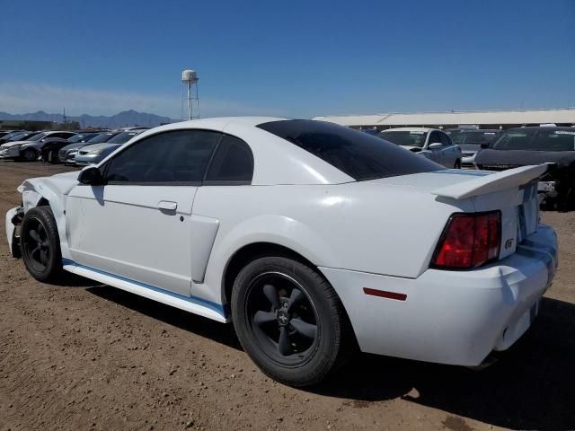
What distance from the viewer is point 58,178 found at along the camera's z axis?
170 inches

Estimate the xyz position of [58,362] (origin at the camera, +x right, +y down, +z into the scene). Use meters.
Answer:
(-1.45, 0.93, 3.00)

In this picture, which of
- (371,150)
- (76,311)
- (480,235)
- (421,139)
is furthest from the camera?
(421,139)

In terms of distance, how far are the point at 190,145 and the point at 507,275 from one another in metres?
2.19

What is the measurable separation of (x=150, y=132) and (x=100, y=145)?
47.4 ft

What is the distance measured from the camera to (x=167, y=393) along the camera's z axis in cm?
266

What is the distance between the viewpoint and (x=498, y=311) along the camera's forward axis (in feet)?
6.97

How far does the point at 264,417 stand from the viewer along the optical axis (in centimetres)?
244

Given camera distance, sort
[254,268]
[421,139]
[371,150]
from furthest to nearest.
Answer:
[421,139] → [371,150] → [254,268]

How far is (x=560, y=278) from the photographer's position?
4629 millimetres

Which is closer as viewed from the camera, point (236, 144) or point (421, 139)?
point (236, 144)

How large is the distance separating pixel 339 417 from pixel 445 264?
0.98 meters

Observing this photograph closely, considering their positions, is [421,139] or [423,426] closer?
[423,426]

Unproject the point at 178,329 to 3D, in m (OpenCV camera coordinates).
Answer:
(-0.81, 0.85, 3.52)

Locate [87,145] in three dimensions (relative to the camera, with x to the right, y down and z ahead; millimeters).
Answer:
(-7451, -2595, 17594)

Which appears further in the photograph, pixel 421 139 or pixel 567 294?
pixel 421 139

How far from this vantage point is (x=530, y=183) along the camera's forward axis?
2752 mm

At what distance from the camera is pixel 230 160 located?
9.98 feet

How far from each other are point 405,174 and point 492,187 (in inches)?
28.7

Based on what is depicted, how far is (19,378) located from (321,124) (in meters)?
2.61

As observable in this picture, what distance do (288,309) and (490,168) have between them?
8.11 metres

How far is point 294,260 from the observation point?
2578 millimetres

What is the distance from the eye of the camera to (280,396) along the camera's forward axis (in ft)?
8.66
